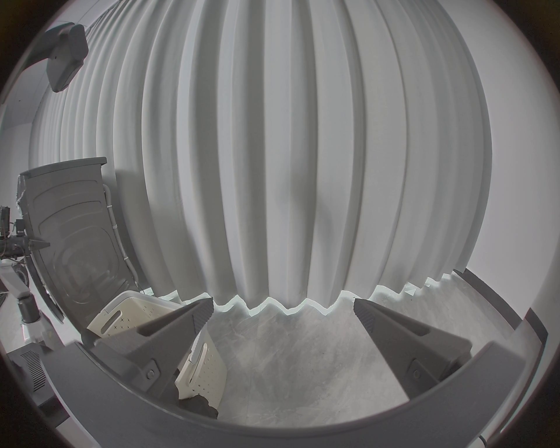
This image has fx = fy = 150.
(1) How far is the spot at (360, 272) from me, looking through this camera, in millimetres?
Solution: approximately 712 mm
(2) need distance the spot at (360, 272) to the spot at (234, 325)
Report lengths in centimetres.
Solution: approximately 69.0 cm
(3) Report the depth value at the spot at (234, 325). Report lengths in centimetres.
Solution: approximately 64.6 cm
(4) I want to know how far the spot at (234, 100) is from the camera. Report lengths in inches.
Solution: approximately 16.4 in
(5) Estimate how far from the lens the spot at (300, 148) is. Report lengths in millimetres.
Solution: approximately 493 mm
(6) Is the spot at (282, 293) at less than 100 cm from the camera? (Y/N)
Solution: Y
